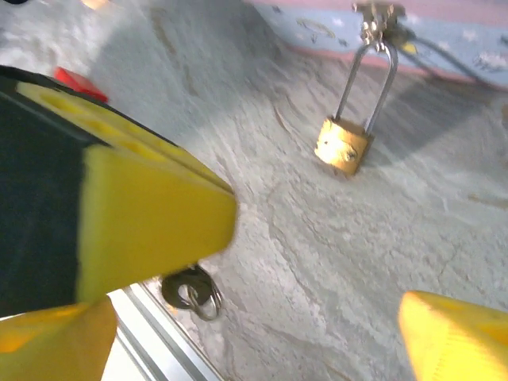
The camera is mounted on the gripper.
Q: If a flashlight at the small red block located at 79,82 were aimed straight at the brass padlock, which way across the photo would its beam point, right or left?
A: right
Q: Sorting objects by depth in ascending order, with depth measured from the camera, which comes first, the brass padlock or the small red block located at 79,82?
A: the brass padlock
Q: Were the small red block located at 79,82 and the brass padlock swapped, would the camera then see the small red block located at 79,82 to the right or left of the brass padlock?
A: right
Q: If a portrait-mode effect kept the foreground crisp and blurred the background, which of the small red block located at 79,82 or the brass padlock would end up blurrier?
A: the small red block
